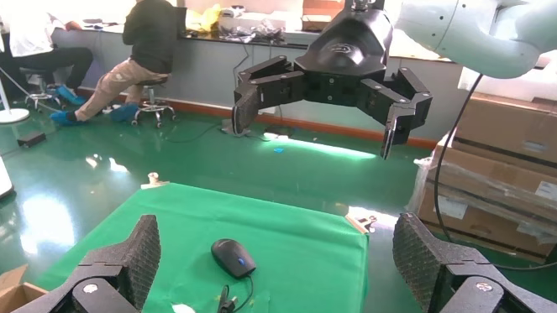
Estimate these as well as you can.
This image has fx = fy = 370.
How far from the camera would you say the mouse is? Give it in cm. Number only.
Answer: 71
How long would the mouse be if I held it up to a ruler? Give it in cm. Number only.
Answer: 9
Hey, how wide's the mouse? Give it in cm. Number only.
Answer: 6
